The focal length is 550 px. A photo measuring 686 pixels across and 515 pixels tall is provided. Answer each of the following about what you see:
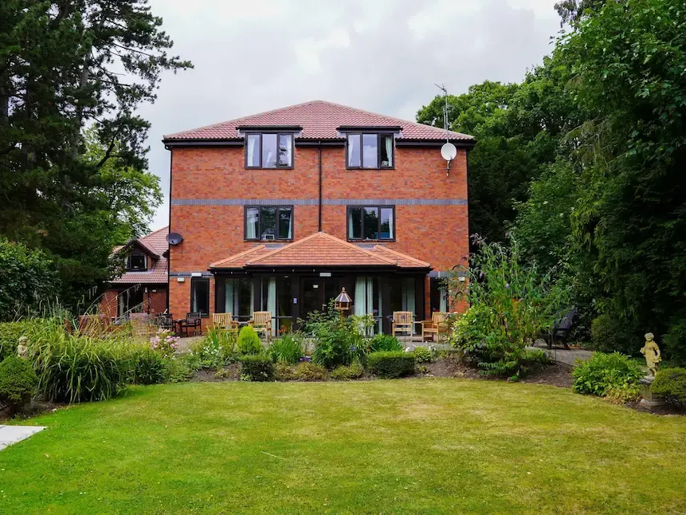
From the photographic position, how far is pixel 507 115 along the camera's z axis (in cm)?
3278

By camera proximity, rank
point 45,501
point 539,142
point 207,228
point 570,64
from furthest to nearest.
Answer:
point 539,142 → point 207,228 → point 570,64 → point 45,501

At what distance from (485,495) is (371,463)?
119cm

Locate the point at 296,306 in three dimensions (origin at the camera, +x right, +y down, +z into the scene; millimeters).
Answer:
(-1660, 1756, 19700)

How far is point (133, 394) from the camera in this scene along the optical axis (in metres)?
8.88

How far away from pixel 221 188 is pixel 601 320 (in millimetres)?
15134

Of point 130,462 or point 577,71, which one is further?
point 577,71

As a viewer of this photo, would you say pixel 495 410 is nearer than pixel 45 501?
No

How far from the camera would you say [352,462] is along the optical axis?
17.1 feet

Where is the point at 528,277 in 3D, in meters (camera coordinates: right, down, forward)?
(3.59, 0.39, 10.69)

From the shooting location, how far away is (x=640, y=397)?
8.02 metres

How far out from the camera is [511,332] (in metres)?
10.6

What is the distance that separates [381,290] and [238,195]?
746 centimetres

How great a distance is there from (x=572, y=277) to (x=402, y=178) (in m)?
9.05

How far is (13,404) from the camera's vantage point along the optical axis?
7.28 meters

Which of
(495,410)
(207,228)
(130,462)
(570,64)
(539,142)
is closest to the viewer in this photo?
(130,462)

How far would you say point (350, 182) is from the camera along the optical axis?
23131mm

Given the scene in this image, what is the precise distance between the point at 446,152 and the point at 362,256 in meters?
6.17

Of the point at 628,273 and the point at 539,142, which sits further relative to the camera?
the point at 539,142

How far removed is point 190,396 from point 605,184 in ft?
34.6

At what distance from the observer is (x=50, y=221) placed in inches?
706

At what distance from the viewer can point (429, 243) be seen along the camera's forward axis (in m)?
23.1

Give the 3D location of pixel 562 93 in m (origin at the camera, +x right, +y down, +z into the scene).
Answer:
(11.02, -8.21, 27.70)
